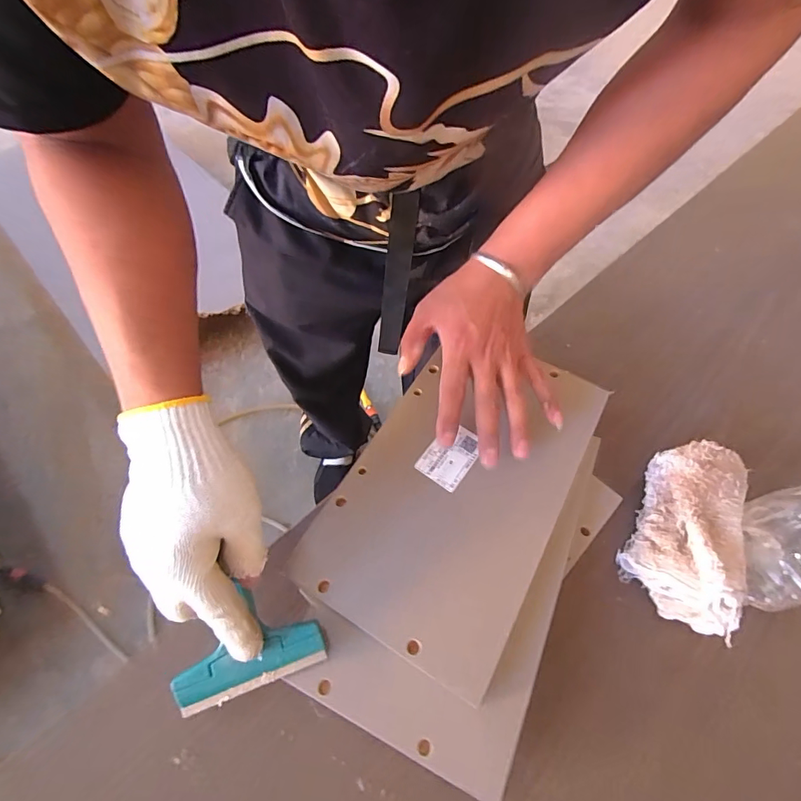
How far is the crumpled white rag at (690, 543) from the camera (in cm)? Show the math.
Opposite edges: (696, 440), (696, 632)
True span ≈ 16.6 cm
Apparent span = 632 - 440 = 192 px
Focal length ≈ 450 px
Distance from the camera = focal length · true span / apparent span = 450 · 16.6 / 192 = 38.9 cm
